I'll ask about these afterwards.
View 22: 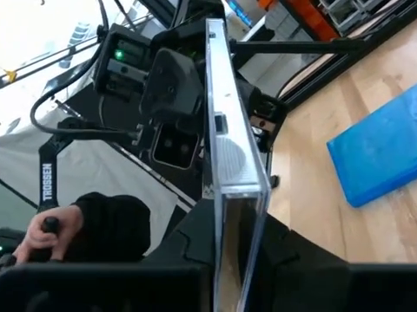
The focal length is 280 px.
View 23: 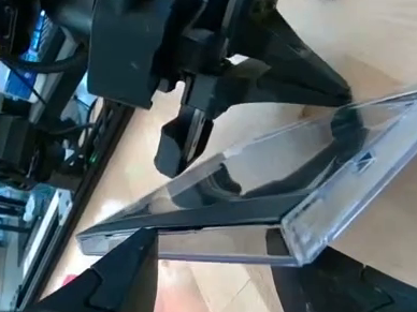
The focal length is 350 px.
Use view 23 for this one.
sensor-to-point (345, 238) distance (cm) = 14.9
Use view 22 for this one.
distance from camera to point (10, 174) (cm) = 215.1
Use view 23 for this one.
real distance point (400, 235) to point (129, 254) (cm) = 10.5
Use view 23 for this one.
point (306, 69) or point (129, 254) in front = point (129, 254)
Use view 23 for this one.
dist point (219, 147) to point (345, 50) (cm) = 9.9
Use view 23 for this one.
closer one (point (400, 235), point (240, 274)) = point (400, 235)
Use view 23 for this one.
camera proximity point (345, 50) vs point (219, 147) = point (345, 50)
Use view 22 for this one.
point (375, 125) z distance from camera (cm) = 37.3
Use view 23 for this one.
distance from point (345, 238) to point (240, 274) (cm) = 6.4
